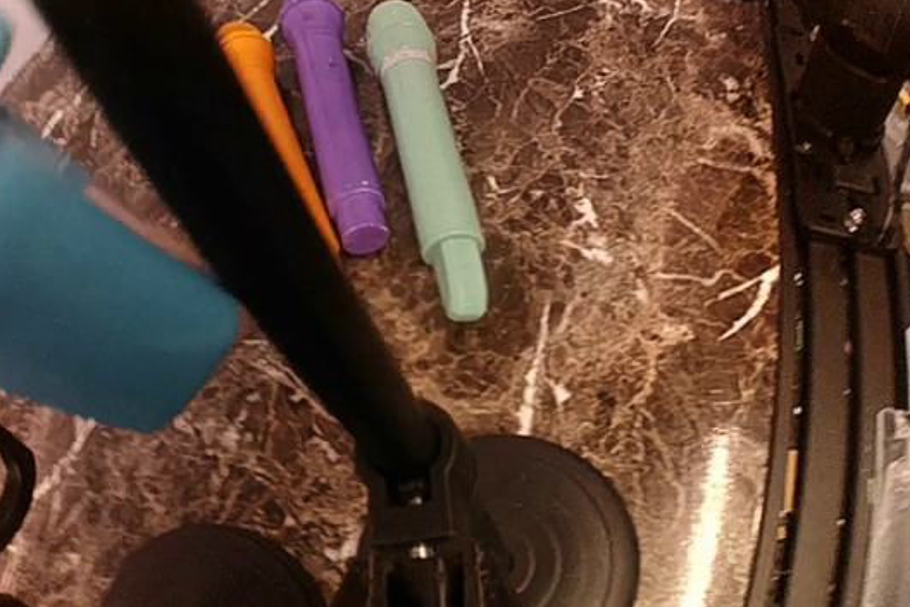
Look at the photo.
[request] If a reach ended at the orange microphone at (255,56) instead of the green microphone at (400,38), which way must the arm go to fix it, right or left?
[reply] Right.
[request] Does the purple microphone at (312,21) lie within pixel columns width / 2 to width?
[reply] No.
[request] If the gripper drifted off the orange microphone at (255,56) and ended up over the green microphone at (400,38), which way did it drift, left or right?
[reply] Right.
